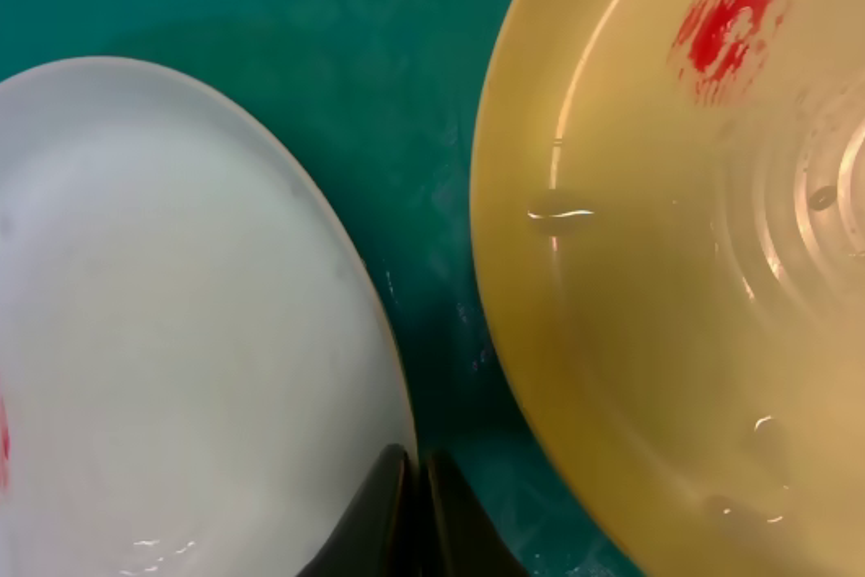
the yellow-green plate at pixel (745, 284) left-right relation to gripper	right
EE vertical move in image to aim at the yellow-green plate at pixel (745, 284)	up
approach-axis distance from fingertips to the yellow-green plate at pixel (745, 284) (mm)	28
